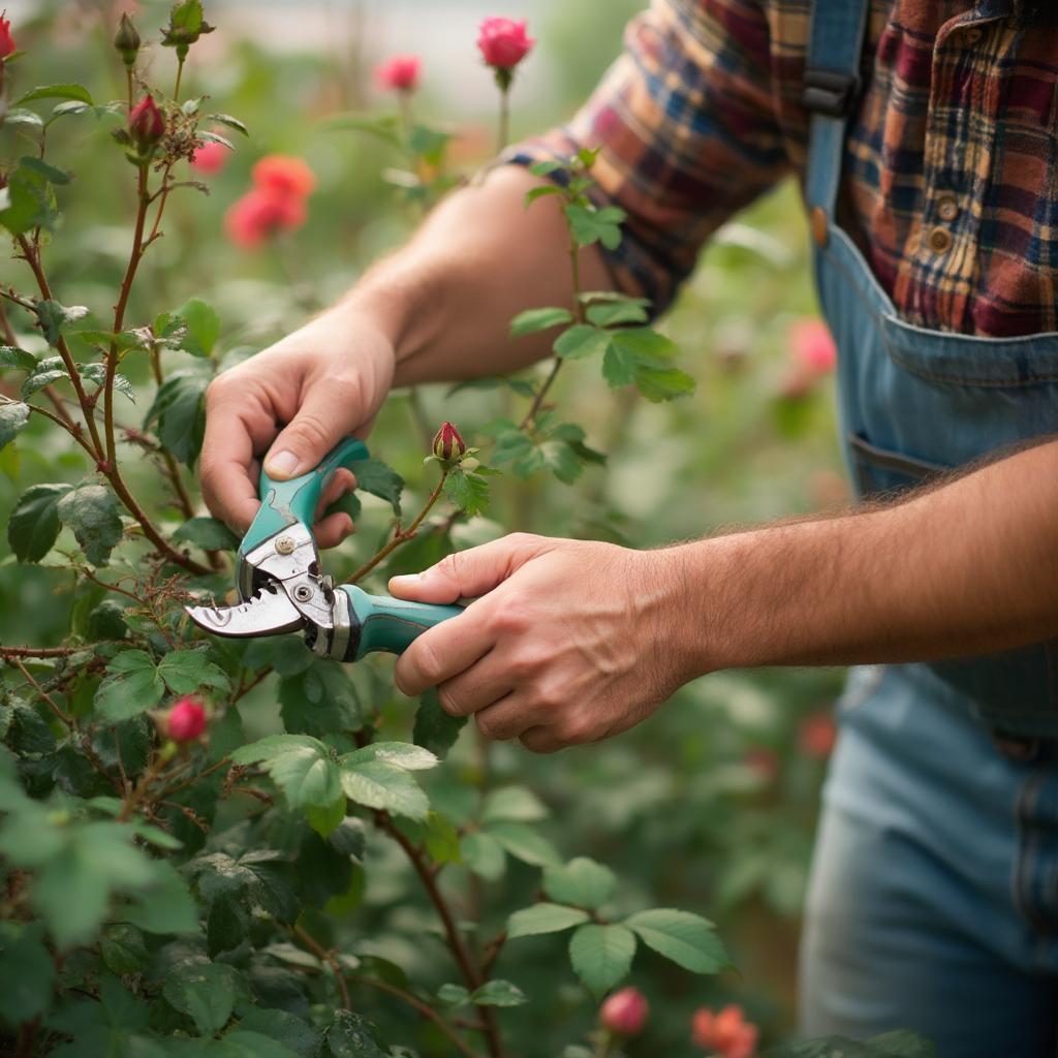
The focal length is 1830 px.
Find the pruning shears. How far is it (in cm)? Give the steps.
Position in the image: (305, 584)
Edge pixels: (254, 523), (400, 652)
Size in the image = sqrt((400 - 254)^2 + (652 - 523)^2) = 195 px
True size ≈ 9.7 cm
Distance = focal length * true size / size in the image = 1830 * 9.7 / 195 = 91.0 cm
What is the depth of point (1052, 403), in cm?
97.9
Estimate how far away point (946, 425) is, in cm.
103.9
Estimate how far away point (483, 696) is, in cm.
90.0
